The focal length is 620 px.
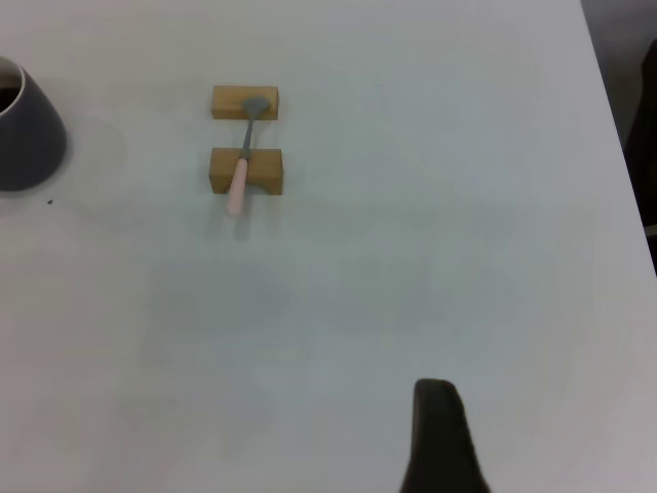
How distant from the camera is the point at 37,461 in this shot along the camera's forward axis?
44.1cm

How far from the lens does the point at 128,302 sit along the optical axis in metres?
0.502

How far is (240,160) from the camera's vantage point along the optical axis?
531 millimetres

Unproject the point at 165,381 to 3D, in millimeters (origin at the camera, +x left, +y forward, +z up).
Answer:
(118, 472, -98)

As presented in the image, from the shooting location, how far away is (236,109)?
0.588 m

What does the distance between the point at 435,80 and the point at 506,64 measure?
79 mm

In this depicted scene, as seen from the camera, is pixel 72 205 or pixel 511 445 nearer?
pixel 511 445

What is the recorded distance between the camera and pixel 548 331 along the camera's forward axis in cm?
50.3

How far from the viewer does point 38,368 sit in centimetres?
47.4

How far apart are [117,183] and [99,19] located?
0.211 meters

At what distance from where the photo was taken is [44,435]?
45.0 centimetres

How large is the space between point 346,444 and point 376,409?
3.4 cm

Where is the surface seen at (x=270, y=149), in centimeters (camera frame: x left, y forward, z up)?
(4.6, 54.3, 8.9)

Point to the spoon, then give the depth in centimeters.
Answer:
(241,169), 52.4 centimeters

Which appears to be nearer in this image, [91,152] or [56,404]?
[56,404]

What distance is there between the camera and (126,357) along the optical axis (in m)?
0.479

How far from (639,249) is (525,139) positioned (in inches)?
5.61
